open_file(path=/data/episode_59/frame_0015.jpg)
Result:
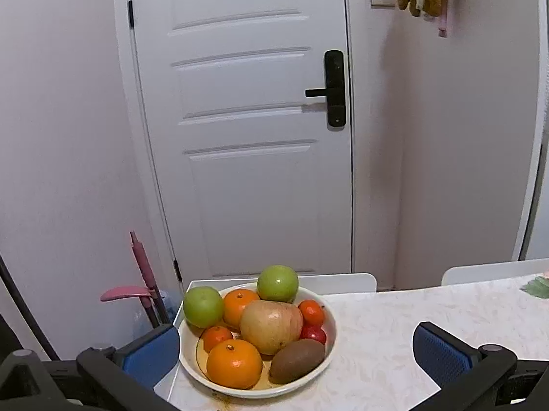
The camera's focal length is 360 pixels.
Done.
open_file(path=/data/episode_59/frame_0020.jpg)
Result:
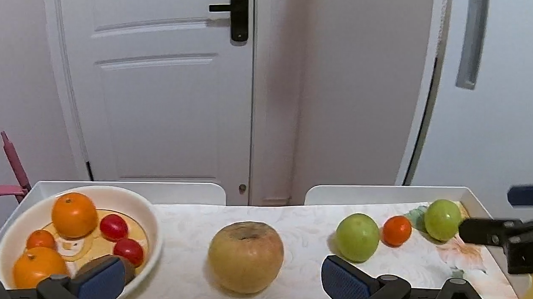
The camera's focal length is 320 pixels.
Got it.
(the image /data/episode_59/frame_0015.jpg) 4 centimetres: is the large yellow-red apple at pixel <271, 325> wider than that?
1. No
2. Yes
2. Yes

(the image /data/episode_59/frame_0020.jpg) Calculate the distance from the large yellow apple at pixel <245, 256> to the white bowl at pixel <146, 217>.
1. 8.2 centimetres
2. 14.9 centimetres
2. 14.9 centimetres

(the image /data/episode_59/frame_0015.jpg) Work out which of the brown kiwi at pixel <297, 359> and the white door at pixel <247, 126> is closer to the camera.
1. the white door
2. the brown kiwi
2. the brown kiwi

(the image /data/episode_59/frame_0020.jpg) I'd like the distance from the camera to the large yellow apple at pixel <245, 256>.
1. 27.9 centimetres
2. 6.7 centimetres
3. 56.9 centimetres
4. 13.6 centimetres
1. 27.9 centimetres

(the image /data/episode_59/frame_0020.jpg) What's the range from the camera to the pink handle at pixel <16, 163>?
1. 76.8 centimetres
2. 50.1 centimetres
2. 50.1 centimetres

